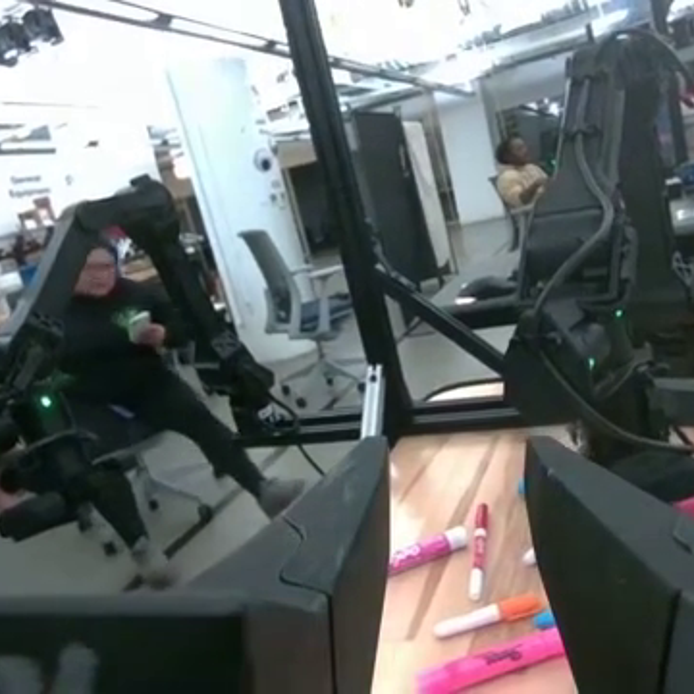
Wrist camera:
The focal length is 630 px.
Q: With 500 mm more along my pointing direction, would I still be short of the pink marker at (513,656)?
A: no
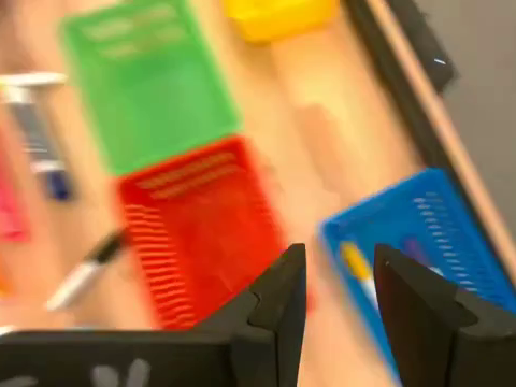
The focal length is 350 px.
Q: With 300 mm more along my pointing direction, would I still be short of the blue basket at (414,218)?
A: no
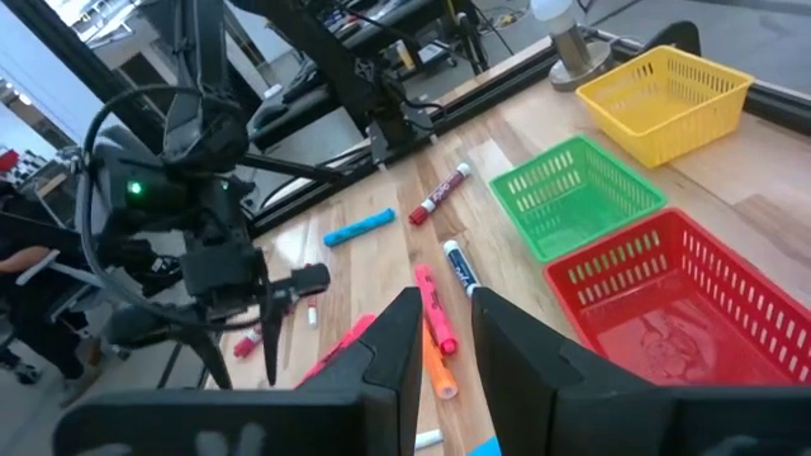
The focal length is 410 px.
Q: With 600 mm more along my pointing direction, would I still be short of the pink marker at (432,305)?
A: no
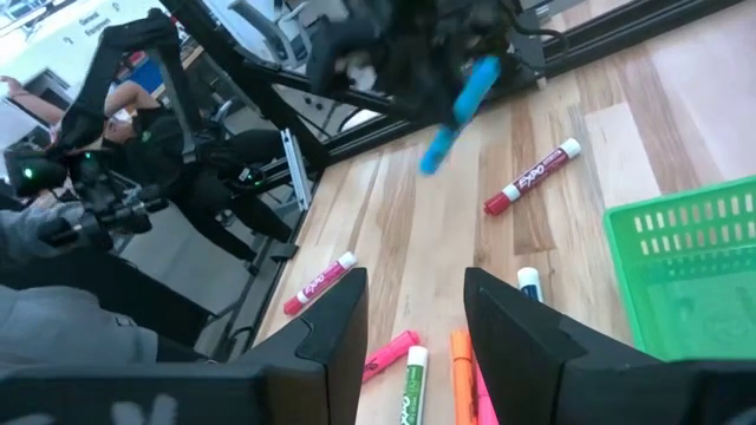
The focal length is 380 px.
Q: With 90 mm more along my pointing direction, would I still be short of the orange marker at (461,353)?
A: yes
